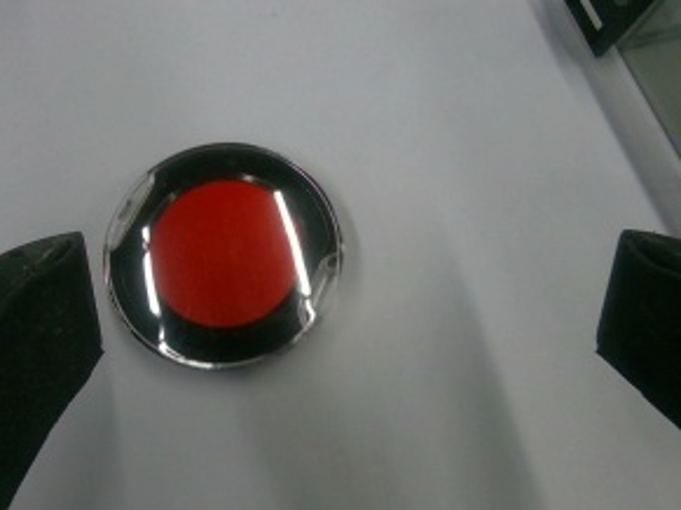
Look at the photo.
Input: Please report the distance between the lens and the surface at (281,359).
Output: 5.0 inches
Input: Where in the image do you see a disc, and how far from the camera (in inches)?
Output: (221,256), 5.1 inches
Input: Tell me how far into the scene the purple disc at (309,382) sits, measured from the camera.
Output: can't see any purple disc
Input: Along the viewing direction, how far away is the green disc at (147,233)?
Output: not in the image
